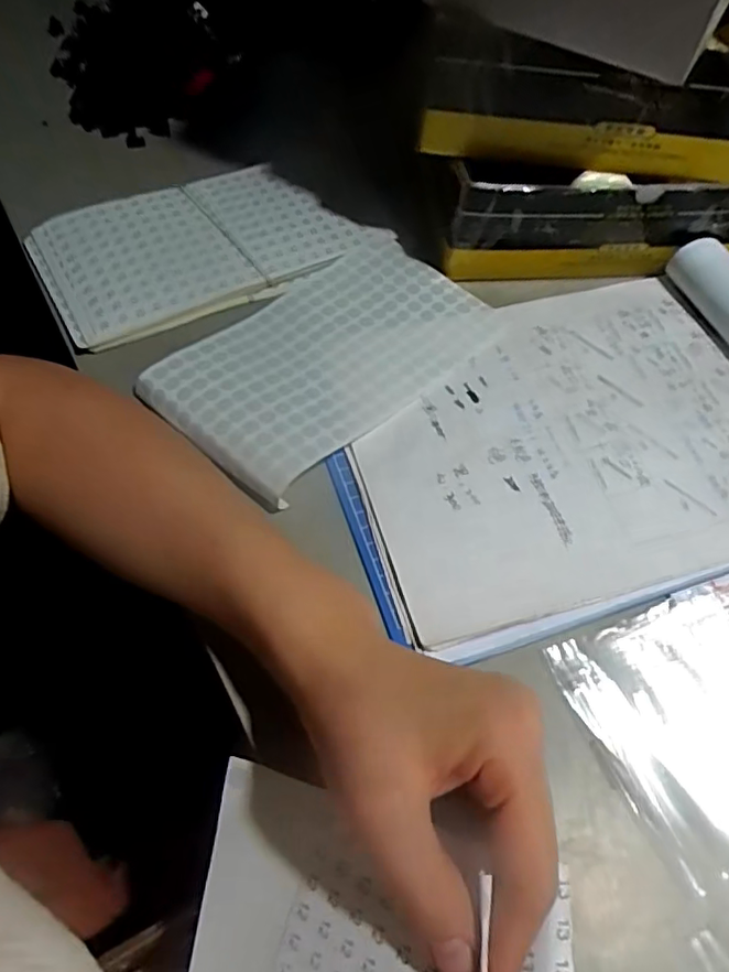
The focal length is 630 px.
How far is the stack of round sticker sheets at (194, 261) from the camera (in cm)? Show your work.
Edge pixels: (62, 323), (358, 227)
True size: about 22.4 cm
Size in pixels = sqrt((358 - 62)^2 + (323 - 227)^2) = 311 px
Depth = focal length * true size / size in pixels = 630 * 22.4 / 311 = 45.4 cm
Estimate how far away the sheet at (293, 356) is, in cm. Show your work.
Edge pixels: (199, 449), (427, 267)
True size: about 18.7 cm
Size in pixels = sqrt((427 - 199)^2 + (449 - 267)^2) = 292 px
Depth = focal length * true size / size in pixels = 630 * 18.7 / 292 = 40.3 cm
